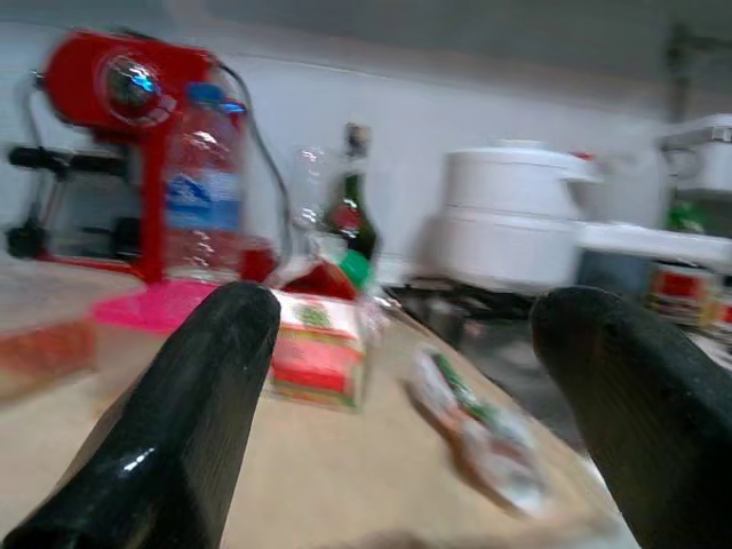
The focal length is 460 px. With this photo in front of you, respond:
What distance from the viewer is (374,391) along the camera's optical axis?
33.3 centimetres

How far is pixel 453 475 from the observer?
247 millimetres

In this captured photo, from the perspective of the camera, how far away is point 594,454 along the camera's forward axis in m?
0.080

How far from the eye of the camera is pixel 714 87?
858 millimetres

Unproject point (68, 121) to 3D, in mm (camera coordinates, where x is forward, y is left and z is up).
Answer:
(513, 331, 168)

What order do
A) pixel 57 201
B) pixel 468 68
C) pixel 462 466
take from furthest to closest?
pixel 468 68, pixel 57 201, pixel 462 466

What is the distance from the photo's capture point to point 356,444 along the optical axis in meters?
0.263

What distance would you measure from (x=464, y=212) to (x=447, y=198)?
5.2 centimetres

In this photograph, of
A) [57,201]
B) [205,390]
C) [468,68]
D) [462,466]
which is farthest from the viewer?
[468,68]

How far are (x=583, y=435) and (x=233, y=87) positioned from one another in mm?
737

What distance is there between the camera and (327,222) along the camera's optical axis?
2.216 feet

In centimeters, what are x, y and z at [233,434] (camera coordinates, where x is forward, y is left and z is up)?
(7.3, 2.1, -2.6)

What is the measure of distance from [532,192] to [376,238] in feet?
0.759

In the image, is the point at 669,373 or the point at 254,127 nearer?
the point at 669,373

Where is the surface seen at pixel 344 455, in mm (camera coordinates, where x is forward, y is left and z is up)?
(250, 10, -100)

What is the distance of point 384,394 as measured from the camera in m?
0.330

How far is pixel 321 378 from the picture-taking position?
0.973ft

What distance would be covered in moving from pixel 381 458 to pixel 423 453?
0.086 ft

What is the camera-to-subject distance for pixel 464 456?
261 mm

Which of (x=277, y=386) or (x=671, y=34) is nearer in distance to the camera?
(x=277, y=386)

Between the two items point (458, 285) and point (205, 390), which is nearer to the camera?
point (205, 390)

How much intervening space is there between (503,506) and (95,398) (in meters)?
0.240
